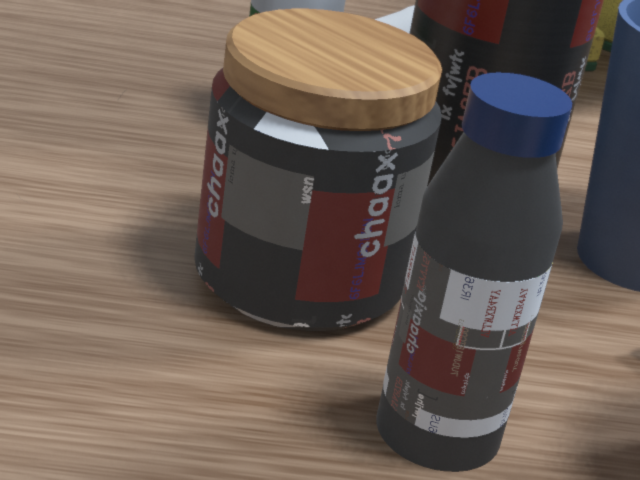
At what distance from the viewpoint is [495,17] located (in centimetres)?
49.7

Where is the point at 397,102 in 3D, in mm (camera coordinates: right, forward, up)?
(26, 407, 47)

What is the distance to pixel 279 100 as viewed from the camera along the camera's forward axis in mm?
405

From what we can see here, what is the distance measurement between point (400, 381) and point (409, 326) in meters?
0.02

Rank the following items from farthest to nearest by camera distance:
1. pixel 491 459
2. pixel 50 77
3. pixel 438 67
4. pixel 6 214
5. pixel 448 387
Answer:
pixel 50 77
pixel 6 214
pixel 438 67
pixel 491 459
pixel 448 387

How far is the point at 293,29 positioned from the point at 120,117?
0.551ft

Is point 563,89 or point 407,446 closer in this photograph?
point 407,446

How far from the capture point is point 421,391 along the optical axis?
382mm

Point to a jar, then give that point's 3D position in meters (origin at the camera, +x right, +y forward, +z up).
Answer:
[315,167], at (-0.002, 0.409, 0.025)

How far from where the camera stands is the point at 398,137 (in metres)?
0.41

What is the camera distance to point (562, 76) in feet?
1.70

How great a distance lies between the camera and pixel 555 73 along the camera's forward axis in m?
0.51

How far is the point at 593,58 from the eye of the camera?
0.72 metres

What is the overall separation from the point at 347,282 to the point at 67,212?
0.14 metres

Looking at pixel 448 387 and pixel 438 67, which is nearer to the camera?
pixel 448 387

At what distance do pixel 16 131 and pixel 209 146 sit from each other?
0.509ft

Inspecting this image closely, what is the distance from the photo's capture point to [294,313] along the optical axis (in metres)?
0.44

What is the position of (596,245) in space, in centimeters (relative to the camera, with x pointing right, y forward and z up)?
(11.9, 51.3, -0.2)
